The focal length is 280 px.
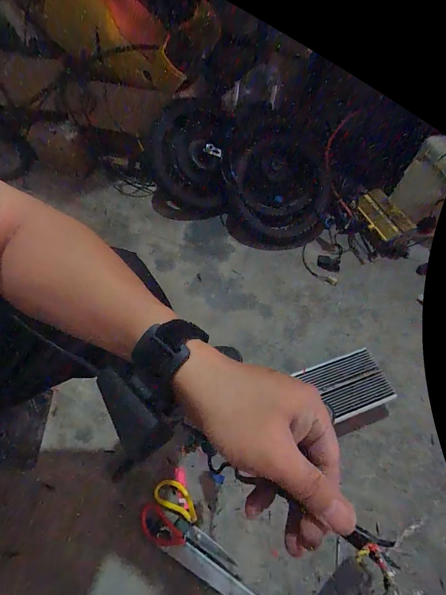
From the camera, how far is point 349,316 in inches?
33.46

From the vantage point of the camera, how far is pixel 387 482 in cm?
64.4

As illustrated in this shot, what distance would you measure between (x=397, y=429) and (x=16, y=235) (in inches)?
34.05

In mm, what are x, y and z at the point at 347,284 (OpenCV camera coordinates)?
(411, -43, 914)

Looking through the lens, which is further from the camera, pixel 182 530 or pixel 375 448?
pixel 375 448

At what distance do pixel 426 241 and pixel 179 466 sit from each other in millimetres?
1027

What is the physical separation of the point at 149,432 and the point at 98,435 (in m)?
0.12

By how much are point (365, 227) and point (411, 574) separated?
920mm

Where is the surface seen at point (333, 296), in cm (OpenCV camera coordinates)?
(35.4, -0.4, 88.4)

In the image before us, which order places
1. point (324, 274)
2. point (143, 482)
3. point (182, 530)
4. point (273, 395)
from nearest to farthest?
point (273, 395)
point (182, 530)
point (143, 482)
point (324, 274)

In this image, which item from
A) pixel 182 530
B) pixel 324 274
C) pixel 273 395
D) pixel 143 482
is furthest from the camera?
pixel 324 274

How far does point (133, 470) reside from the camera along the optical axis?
0.65 metres

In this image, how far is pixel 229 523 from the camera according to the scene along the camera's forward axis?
60.1 centimetres

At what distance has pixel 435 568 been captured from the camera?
575mm

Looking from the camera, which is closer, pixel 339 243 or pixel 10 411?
pixel 10 411

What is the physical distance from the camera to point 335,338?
80.8cm

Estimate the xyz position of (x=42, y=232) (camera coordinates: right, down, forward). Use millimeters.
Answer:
(-162, -59, 248)

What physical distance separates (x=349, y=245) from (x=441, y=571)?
86.4 cm

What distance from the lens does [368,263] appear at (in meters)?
0.97

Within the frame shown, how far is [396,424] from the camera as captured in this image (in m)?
0.71

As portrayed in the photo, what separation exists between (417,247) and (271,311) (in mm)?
574

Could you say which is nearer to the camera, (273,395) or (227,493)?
(273,395)

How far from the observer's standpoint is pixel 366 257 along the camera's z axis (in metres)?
0.98
